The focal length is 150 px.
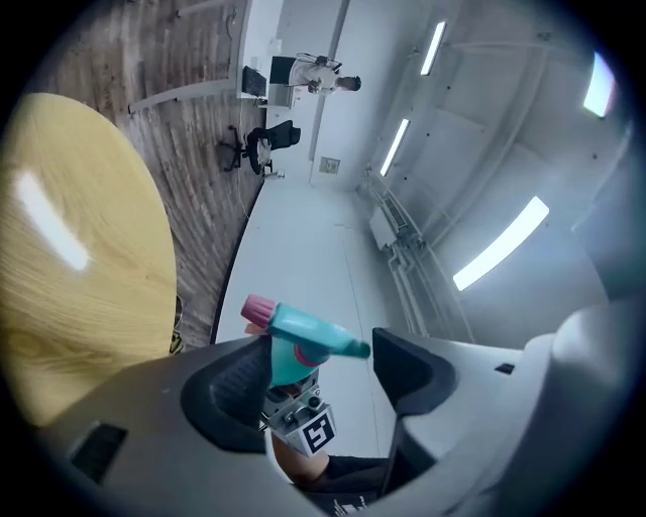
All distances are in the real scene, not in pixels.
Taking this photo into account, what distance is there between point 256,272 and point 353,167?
16.582 feet

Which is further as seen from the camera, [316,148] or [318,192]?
[318,192]

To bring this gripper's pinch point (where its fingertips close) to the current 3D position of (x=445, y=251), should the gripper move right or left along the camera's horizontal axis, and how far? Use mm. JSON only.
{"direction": "right", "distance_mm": 2670}

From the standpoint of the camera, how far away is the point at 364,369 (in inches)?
91.63

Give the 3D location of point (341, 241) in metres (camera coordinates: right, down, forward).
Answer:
(0.499, -0.392, 4.132)

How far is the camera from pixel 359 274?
359.1 centimetres

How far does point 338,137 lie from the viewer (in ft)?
14.46

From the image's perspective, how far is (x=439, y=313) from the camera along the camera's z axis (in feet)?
8.52

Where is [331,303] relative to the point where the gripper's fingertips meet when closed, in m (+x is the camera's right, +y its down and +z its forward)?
(0.157, 0.906, 2.892)

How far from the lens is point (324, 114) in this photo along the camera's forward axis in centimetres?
377.5

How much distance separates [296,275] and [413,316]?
2494 mm

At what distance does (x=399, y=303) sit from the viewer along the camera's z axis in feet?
10.80

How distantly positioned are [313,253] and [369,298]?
1.68 metres

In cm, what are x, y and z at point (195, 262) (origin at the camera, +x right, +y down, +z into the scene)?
(-182.3, 8.5, 180.0)

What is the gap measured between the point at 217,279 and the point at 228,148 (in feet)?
8.05

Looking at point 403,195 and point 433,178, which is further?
point 403,195

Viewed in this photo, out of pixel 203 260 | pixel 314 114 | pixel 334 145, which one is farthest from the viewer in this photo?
pixel 334 145

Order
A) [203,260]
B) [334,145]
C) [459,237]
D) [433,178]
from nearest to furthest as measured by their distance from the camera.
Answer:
[203,260]
[459,237]
[433,178]
[334,145]

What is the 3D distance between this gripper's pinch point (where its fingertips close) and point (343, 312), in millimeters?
3053

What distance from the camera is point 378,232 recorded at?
13.355 feet

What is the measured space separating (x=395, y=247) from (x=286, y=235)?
271.2cm

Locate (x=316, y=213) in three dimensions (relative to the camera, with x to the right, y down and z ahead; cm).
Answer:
(-21.9, -133.8, 467.8)

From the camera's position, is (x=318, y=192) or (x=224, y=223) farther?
(x=318, y=192)

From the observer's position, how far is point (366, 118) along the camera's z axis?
3885 mm

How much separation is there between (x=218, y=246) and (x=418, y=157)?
5.27 m

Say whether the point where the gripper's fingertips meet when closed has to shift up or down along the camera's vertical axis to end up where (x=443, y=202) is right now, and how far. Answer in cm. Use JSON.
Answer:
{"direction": "up", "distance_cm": 116.9}

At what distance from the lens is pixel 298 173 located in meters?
5.34
